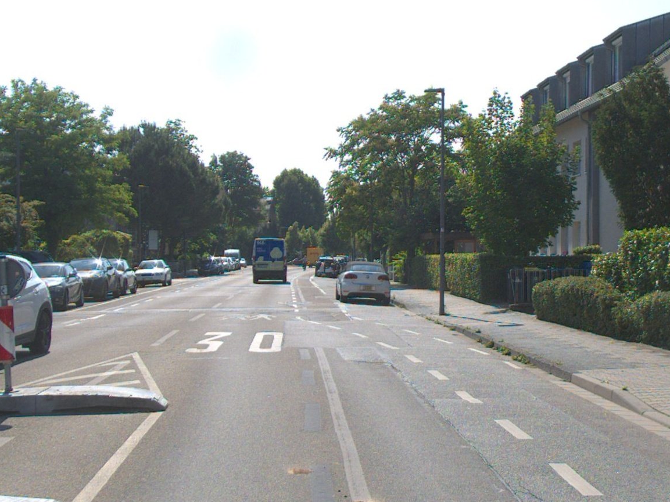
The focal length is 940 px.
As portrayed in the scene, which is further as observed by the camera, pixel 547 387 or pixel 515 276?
pixel 515 276

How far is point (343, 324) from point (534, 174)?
9.80 meters

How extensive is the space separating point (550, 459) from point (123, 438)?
376 centimetres

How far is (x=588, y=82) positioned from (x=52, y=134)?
28.3 meters

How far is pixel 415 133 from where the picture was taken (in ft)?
168

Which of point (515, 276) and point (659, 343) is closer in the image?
point (659, 343)

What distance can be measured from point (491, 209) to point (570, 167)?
8.53 meters

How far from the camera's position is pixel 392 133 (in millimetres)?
50874

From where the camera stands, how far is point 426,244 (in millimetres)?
47956

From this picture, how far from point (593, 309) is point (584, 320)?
2.75 feet

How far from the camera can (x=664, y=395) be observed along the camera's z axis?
10576 millimetres

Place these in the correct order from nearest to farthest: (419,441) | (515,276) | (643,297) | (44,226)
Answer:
(419,441), (643,297), (515,276), (44,226)

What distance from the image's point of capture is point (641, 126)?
22.6 metres

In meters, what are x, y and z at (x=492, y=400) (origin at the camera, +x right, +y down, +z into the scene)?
(1.83, 1.65, 10.82)

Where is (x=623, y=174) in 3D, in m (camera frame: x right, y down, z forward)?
(6.85, -1.74, 21.85)

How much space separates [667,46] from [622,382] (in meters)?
23.5

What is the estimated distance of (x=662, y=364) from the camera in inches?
514

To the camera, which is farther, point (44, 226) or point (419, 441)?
point (44, 226)

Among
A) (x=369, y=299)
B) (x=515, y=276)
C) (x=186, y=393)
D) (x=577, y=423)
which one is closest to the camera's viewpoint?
(x=577, y=423)

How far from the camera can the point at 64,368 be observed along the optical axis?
47.6 feet

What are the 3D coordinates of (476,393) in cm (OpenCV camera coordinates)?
(173, 165, 1136)

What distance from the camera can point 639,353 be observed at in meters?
14.8

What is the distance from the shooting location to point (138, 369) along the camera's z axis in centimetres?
1392
